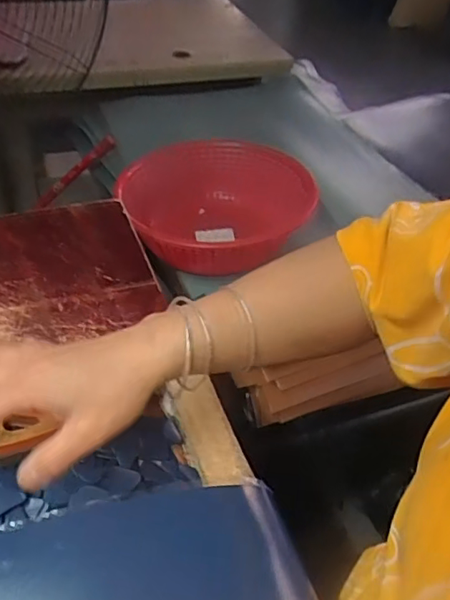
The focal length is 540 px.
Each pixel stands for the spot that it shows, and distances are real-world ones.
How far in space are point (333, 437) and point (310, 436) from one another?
4.9cm

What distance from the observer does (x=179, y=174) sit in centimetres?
106.3

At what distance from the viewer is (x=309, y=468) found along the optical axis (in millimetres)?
1167

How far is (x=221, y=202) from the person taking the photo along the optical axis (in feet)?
3.57

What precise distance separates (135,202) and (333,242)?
2.361ft

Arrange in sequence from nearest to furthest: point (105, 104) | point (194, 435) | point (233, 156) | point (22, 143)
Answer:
point (194, 435) < point (233, 156) < point (105, 104) < point (22, 143)

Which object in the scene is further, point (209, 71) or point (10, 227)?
point (209, 71)

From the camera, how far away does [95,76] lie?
151.9 cm

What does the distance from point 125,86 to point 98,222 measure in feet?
3.61

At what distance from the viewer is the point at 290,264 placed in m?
0.38

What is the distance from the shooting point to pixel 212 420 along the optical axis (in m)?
0.42

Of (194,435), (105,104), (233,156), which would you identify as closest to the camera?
(194,435)

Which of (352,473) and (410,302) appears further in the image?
(352,473)

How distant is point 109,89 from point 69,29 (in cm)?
42.7

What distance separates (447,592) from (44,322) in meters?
0.40

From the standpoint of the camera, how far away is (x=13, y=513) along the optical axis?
339mm

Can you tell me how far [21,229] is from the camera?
0.62m

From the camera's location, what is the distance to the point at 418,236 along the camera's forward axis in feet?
1.10

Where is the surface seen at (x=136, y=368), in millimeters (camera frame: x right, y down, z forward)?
(-52, 40, 310)

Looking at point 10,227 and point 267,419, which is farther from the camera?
point 267,419

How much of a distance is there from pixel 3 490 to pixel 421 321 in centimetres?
29.2

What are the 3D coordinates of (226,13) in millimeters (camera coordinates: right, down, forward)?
(0, -993, 1959)

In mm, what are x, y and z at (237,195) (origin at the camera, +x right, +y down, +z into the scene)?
(22, -205, 1087)
